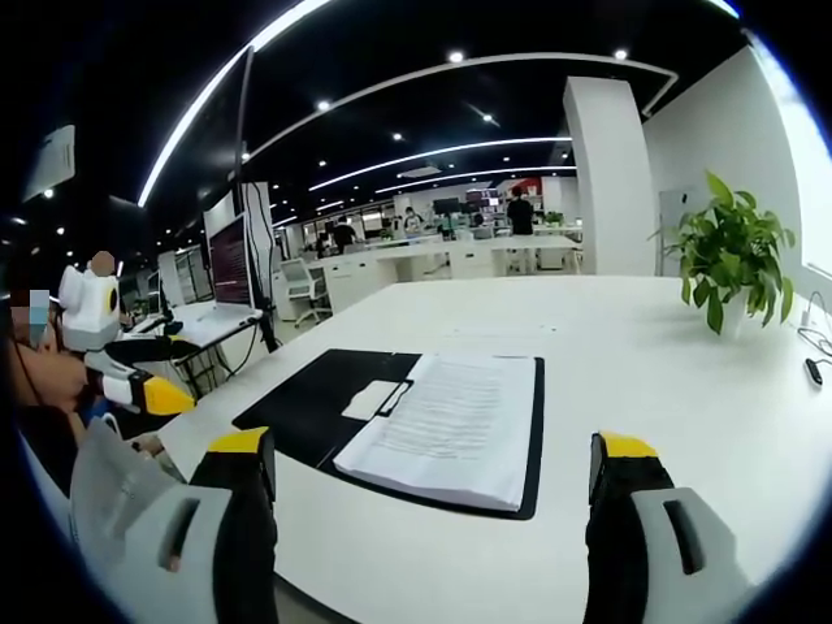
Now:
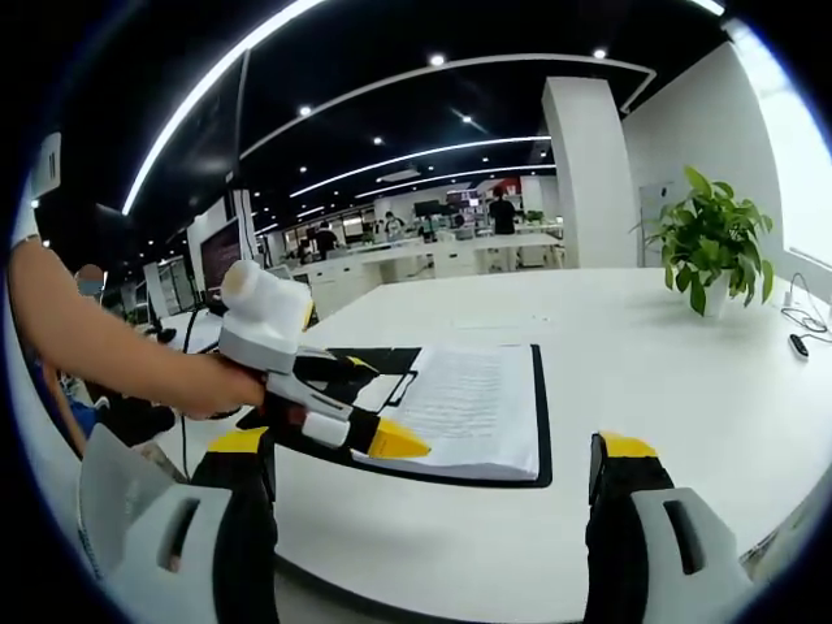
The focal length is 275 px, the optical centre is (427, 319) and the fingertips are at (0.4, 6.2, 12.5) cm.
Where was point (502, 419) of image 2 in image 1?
[492, 440]
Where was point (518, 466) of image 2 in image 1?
[500, 495]
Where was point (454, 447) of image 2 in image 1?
[436, 468]
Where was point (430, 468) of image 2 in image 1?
[411, 488]
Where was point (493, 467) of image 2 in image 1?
[474, 494]
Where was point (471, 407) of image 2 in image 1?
[461, 424]
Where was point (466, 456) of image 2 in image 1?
[447, 480]
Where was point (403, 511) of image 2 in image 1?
[386, 529]
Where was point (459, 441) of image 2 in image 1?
[443, 462]
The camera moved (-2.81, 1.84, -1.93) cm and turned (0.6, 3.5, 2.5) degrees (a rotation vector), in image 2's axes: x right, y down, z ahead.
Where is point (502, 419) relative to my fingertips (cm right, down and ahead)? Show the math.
Match in image 1: (492, 440)
Lens distortion: small
Without the rotation = (492, 440) rotated by (-0.6, -3.5, -2.5) degrees = (480, 439)
Parallax in x = 480 - 502 = -22 px
Pixels from centre = 480 - 427 = 53 px
Depth = (focal length * move right - pixels from centre * move ahead) / parallax = (275 * (-2.81) - 53 * (-1.93)) / (-22) = (-772.75 - (-102.29)) / (-22) = -670.46 / (-22) = 30.5 cm
Right of the camera ~ 9.0 cm
Down from the camera ~ 11.9 cm
Offset = (right, down, depth) - fingertips = (9.0, 11.9, 30.5) - (0.4, 6.2, 12.5) = (8.6, 5.7, 18.0) cm
Between the fingers? no
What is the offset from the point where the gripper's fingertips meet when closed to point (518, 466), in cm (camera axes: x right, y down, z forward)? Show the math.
Match in image 1: (500, 495)
Lens distortion: noticeable, but triangulation still works here
Without the rotation = (500, 495) rotated by (-0.6, -3.5, -2.5) degrees = (490, 493)
Parallax in x = 490 - 518 = -28 px
Pixels from centre = 490 - 427 = 63 px
Depth = (focal length * move right - pixels from centre * move ahead) / parallax = (275 * (-2.81) - 63 * (-1.93)) / (-28) = (-772.75 - (-121.59)) / (-28) = -651.16 / (-28) = 23.3 cm
Right of the camera ~ 8.9 cm
Down from the camera ~ 14.5 cm
Offset = (right, down, depth) - fingertips = (8.9, 14.5, 23.3) - (0.4, 6.2, 12.5) = (8.5, 8.3, 10.8) cm
Between the fingers? no
